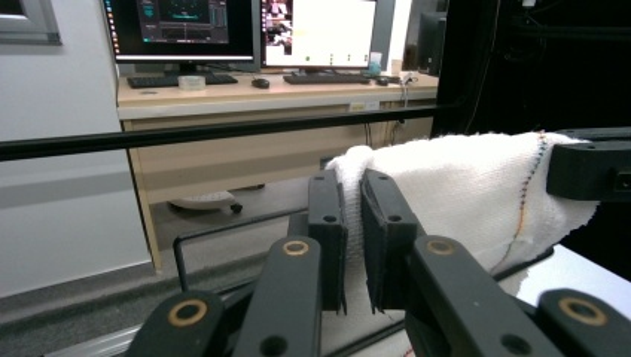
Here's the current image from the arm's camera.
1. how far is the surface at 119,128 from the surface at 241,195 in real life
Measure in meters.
Estimated: 0.983 m.
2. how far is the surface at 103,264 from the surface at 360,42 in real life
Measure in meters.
Estimated: 1.592 m.
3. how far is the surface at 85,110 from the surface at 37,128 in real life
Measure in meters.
Estimated: 0.138 m.
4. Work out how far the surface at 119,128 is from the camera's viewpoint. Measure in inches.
About 42.6 in from the camera.
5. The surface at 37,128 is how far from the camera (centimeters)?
Depth: 97.5 cm.
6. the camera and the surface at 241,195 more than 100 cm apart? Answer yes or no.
Yes
